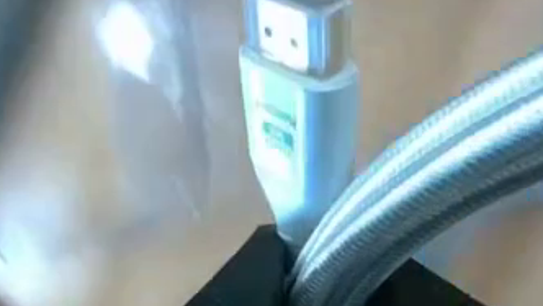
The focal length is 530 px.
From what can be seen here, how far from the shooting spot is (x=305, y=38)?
0.084 meters

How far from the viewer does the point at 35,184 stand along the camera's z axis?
42.5 centimetres

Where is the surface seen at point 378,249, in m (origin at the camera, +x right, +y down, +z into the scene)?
(0.016, 0.015, 0.079)

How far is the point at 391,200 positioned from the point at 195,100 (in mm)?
332

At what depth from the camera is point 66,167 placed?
41.9 centimetres

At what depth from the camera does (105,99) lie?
427mm

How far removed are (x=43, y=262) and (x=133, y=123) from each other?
125 mm

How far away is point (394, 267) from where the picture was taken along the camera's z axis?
3.23 inches

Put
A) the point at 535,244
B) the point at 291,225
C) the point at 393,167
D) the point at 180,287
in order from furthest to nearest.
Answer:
the point at 180,287
the point at 535,244
the point at 291,225
the point at 393,167

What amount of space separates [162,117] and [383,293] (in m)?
0.338

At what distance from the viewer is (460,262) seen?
30.0 cm

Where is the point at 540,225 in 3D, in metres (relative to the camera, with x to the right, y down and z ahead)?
(0.149, 0.040, 0.293)

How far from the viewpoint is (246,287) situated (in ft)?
0.255

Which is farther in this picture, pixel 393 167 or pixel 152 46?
pixel 152 46

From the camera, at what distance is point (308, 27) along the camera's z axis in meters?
0.083

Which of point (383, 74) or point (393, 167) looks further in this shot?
point (383, 74)

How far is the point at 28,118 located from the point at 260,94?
16.23 inches
